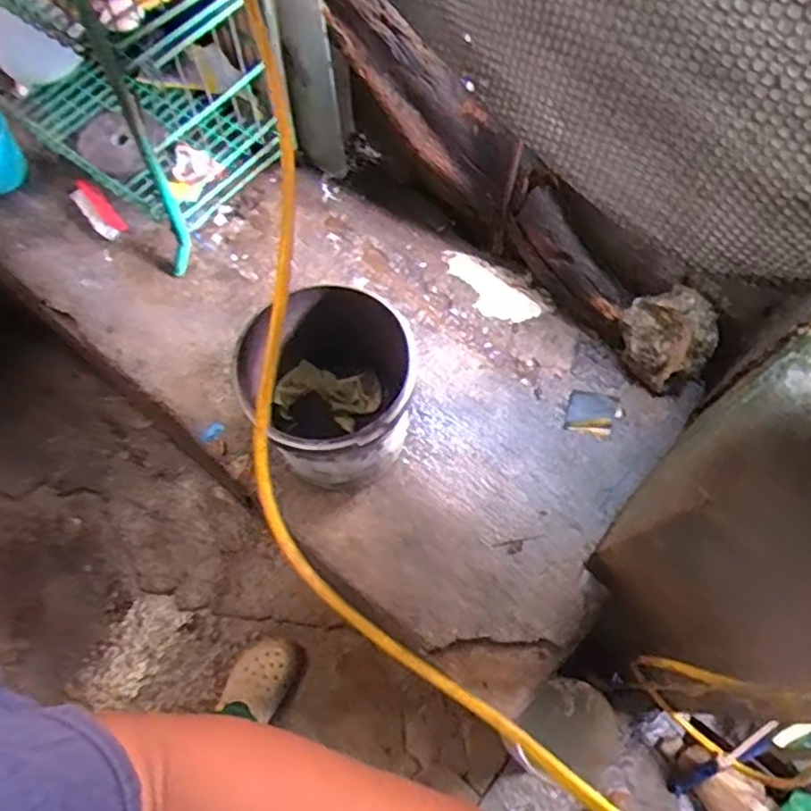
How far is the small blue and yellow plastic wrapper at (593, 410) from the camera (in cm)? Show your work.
Edges: (567, 405), (622, 416)
Actual size across the view ≈ 8.9 cm
Apparent size = √((622 - 567)² + (416 - 405)²) = 56 px
Focal length ≈ 680 px
Distance from the camera = focal length × actual size / apparent size = 680 × 8.9 / 56 = 108.1 cm
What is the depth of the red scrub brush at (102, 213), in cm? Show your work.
Edges: (75, 180), (118, 237)
Actual size across the view ≈ 12.8 cm
Apparent size = √((118 - 75)² + (237 - 180)²) = 71 px
Distance from the camera = focal length × actual size / apparent size = 680 × 12.8 / 71 = 122.6 cm
